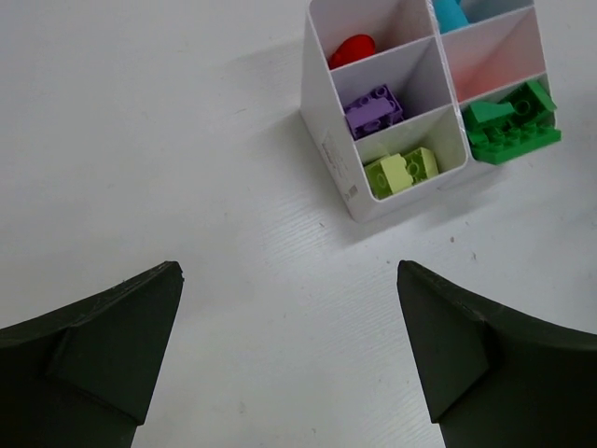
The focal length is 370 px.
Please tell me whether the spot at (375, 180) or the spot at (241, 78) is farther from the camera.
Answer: spot at (241, 78)
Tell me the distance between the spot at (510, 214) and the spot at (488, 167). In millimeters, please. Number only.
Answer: 54
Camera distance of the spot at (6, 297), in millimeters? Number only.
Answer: 317
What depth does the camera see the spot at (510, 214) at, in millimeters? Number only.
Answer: 375
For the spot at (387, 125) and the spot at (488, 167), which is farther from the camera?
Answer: spot at (488, 167)
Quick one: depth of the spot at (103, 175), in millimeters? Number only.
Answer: 351
